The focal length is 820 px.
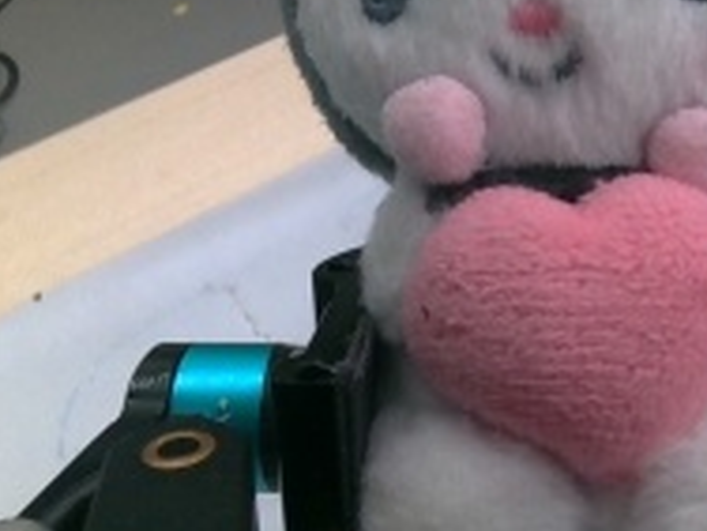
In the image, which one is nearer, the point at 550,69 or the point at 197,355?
the point at 550,69

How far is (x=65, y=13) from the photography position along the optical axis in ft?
4.390

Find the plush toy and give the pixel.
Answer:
[565,224]

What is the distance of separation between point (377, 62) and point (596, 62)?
0.054 ft

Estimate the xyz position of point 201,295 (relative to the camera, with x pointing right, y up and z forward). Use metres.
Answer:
(-0.052, -0.011, 0.301)

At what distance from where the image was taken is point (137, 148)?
1.185 ft

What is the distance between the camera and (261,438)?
0.083m

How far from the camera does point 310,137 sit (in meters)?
0.351

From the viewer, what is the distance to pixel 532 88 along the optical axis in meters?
0.060

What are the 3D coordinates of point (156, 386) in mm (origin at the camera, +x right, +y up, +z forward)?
(-20, -12, 87)

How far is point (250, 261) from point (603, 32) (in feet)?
0.834

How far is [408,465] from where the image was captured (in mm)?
70

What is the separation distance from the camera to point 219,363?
0.088m

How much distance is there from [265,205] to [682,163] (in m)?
0.265

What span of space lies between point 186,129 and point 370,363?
0.982ft

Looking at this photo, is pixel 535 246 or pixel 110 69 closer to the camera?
pixel 535 246

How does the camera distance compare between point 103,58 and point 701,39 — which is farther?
point 103,58

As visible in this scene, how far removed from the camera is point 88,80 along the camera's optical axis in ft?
4.156
